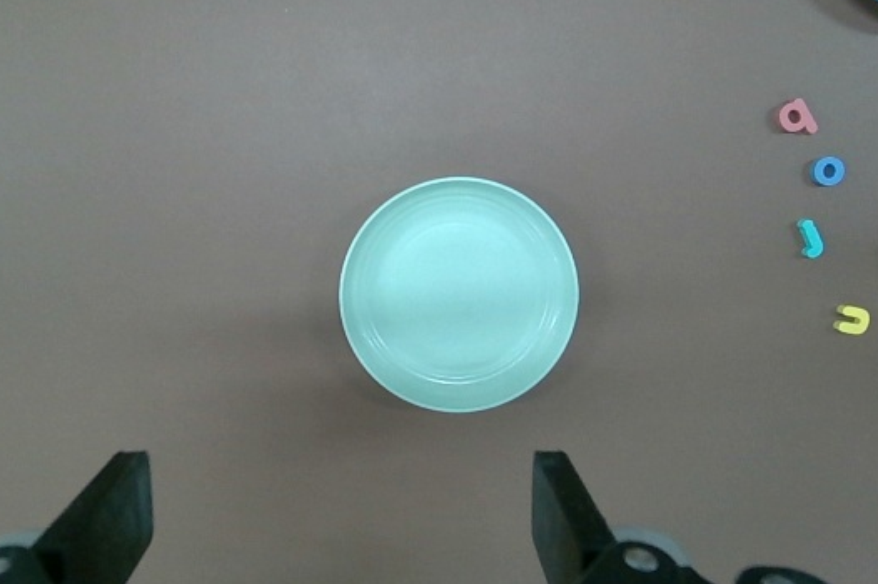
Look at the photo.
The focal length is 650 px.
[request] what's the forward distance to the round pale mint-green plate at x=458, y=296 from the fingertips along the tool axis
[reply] 38.9 cm.
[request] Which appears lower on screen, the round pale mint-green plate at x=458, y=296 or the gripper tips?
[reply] The gripper tips.
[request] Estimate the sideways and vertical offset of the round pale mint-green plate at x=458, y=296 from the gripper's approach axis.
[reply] 7.3 cm to the right and 3.6 cm down.
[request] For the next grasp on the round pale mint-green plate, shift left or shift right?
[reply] Right.
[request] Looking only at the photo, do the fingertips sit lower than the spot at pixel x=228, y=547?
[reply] No.
